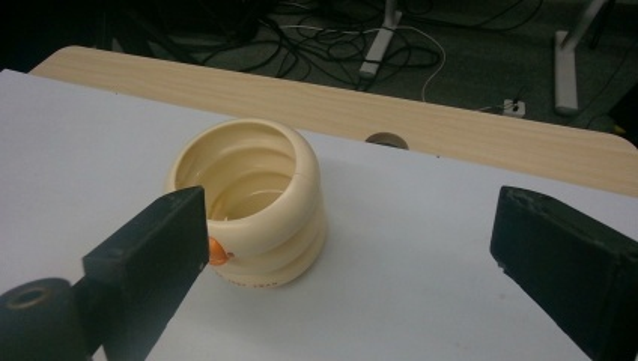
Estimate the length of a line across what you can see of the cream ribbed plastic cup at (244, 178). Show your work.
True span ~ 12.2 cm
Opposite edges: (213, 128), (301, 271)
Span in the image = sqrt((301 - 213)**2 + (271 - 128)**2) = 168 px
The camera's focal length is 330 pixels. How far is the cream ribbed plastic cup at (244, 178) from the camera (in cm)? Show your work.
Distance from the camera = focal length * true span / span in the image = 330 * 12.2 / 168 = 24.0 cm
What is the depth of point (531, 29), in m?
1.48
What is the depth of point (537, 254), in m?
0.08
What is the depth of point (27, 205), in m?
0.32
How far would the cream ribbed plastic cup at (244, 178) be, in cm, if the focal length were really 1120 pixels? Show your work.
Distance from the camera = focal length * true span / span in the image = 1120 * 12.2 / 168 = 81.3 cm
